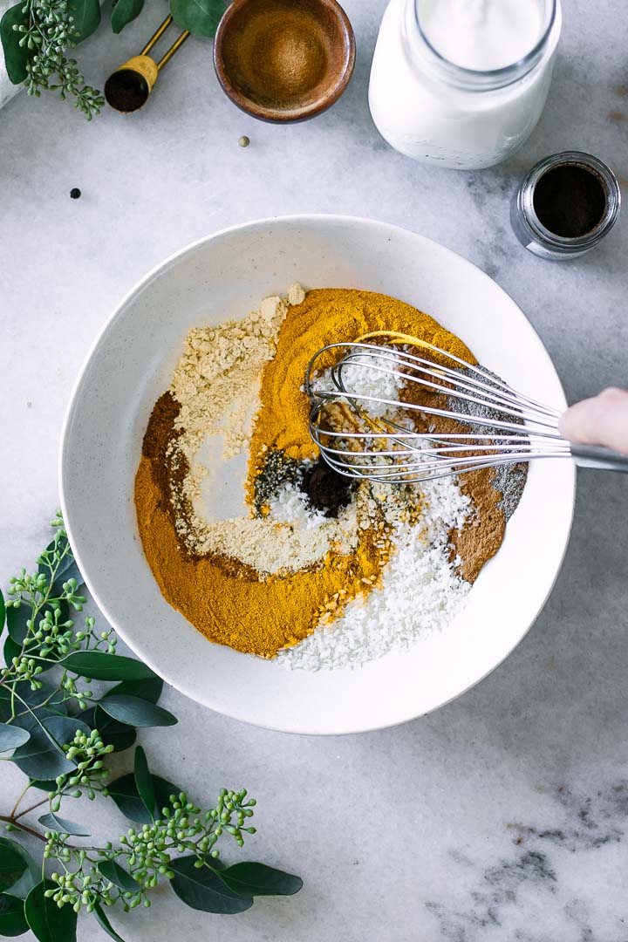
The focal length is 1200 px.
How far does the pile of spices at column 296, row 506 sit from the small spice jar at column 565, row 205? Measure in m. Leave out the unit.
Answer: 0.182
How far does the gold measuring spoon at column 139, row 73 sit from point column 210, row 772? Measure in m. Leave out the unit.
Answer: 0.330
How far does the white ceramic bowl at column 146, row 374 sit from point column 27, row 753? Measure in m. Leave out the unit.
Answer: 0.182
How far does point column 551, row 767 sit from point column 180, row 37? Measure in m. Leave out the unit.
Answer: 0.385
What depth does the camera see the gold measuring spoon at column 139, row 73 at? Measure in m. Leave out the unit.
Answer: 0.554
the depth at the small spice jar at column 565, row 205? Measure in m. Leave out the unit.
Answer: 0.542
Depth reading at the white ceramic bowl at column 146, row 374? Measure in m. Leave out the unit.
Answer: 0.554
